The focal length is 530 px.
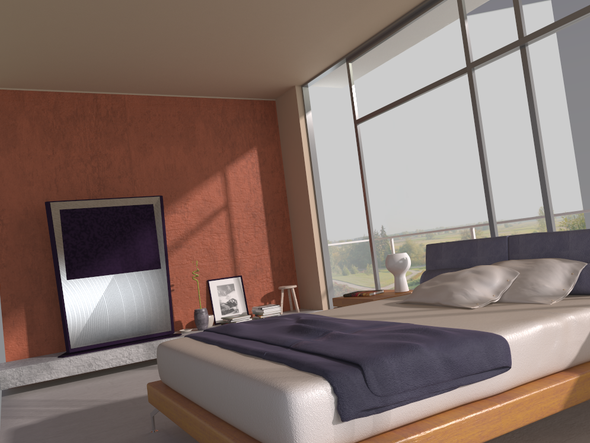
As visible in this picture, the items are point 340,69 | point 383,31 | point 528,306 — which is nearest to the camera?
point 528,306

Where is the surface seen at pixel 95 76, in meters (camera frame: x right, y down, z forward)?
(-2.14, -1.56, 5.65)

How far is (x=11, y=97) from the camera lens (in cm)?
570

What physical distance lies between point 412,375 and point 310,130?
5105mm

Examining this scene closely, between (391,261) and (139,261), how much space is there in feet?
9.12

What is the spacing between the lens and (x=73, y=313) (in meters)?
5.33

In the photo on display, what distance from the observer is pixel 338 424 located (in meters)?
1.84

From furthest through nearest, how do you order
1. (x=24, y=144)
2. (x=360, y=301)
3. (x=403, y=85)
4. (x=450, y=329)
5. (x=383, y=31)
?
(x=403, y=85), (x=24, y=144), (x=383, y=31), (x=360, y=301), (x=450, y=329)

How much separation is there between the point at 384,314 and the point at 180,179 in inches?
154

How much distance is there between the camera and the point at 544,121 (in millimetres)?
22123

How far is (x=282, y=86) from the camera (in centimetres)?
674

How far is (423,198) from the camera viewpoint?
22.9 metres

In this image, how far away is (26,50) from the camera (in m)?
4.84

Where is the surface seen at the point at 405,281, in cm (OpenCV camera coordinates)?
(97, 53, 461)

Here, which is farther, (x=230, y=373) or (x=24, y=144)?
(x=24, y=144)

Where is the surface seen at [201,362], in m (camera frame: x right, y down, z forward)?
(-0.45, 0.68, 2.53)

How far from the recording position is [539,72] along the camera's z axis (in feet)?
73.0

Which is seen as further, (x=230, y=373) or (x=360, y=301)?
(x=360, y=301)

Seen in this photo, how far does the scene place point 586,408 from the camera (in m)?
2.82

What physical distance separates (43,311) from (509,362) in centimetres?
496

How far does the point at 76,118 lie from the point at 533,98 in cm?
475

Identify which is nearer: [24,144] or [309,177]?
[24,144]

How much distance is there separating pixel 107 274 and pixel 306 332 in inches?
140
